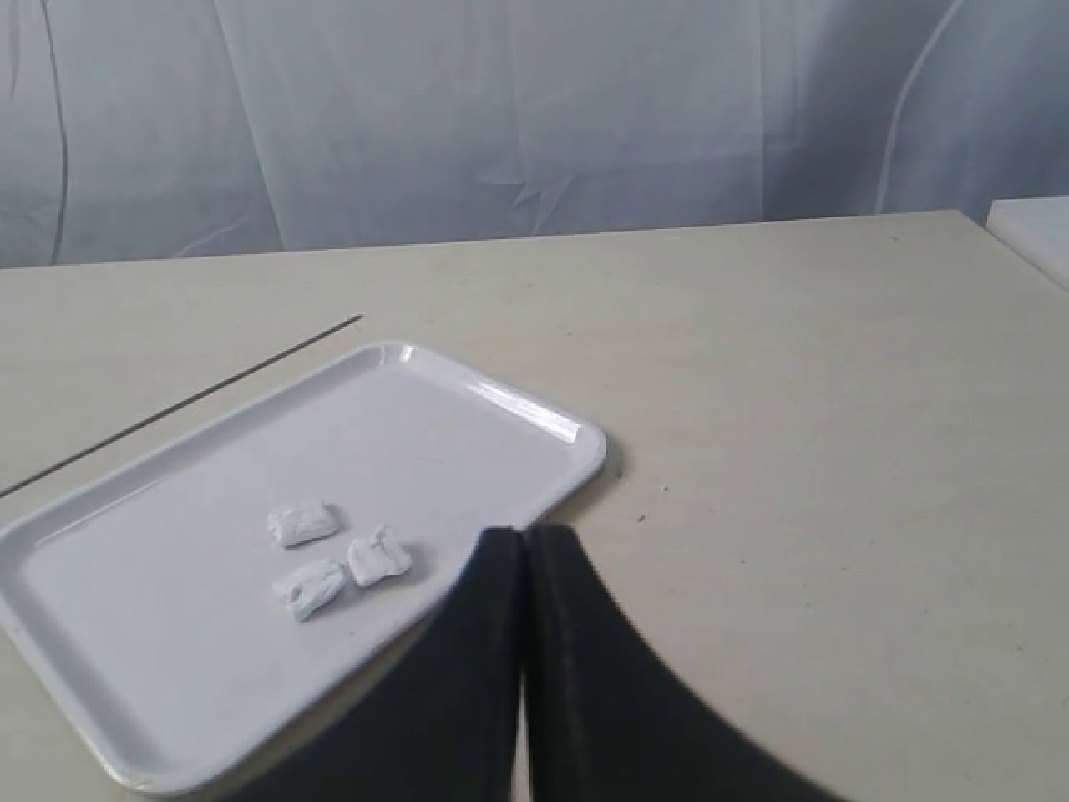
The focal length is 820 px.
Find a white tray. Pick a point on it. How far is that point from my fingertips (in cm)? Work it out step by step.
Where the fingertips would meet: pixel (527, 584), depth: about 12.0 cm
White tray: pixel (151, 625), depth: about 35.1 cm
Forward = object depth - fingertip depth = 35.1 - 12.0 = 23.1 cm
Right of the fingertips: about -16.0 cm
Down from the fingertips: about 7.8 cm
Straight-line distance = sqrt(forward^2 + right^2 + down^2) = sqrt(23.1^2 + (-16.0)^2 + 7.8^2) = 29.2 cm
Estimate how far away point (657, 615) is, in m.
0.34
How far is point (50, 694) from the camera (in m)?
0.32
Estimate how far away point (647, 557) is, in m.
0.37
